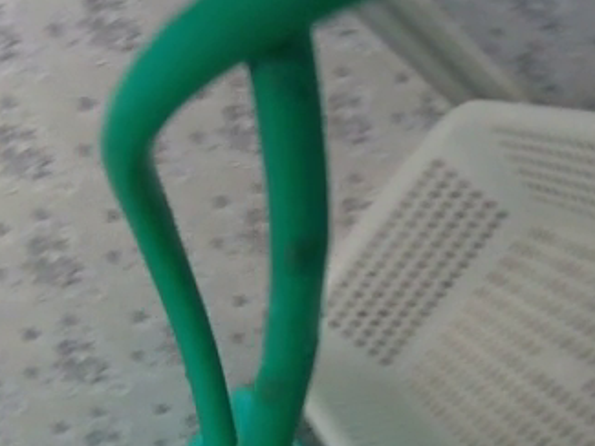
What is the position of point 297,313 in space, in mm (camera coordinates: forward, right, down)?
(49, 0, 6)

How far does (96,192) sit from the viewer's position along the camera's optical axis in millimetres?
550

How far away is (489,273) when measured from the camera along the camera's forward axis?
1.967 ft

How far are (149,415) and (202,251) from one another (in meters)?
0.151

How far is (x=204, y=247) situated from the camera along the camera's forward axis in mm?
588

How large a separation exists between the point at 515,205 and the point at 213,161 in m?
0.251

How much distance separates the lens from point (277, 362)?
2.00 inches

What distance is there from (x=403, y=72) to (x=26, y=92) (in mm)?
303

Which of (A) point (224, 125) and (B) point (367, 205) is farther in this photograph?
(B) point (367, 205)

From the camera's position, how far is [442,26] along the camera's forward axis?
577 mm

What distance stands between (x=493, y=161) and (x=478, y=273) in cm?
9.2

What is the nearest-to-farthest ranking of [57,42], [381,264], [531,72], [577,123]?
[577,123], [57,42], [531,72], [381,264]

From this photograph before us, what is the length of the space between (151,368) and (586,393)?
1.105 ft

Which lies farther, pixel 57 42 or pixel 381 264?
pixel 381 264

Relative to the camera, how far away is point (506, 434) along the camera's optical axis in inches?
19.04

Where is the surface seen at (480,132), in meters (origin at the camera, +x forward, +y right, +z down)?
(0.576, 0.142, -0.070)

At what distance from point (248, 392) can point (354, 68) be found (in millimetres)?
283

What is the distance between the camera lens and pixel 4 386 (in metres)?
0.553

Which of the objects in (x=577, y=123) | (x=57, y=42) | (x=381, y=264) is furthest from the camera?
(x=381, y=264)

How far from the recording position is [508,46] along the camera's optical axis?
1.803ft

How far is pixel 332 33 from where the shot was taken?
1.933 feet

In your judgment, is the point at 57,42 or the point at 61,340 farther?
the point at 61,340

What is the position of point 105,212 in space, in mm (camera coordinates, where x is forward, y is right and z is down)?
(555, -151, -8)
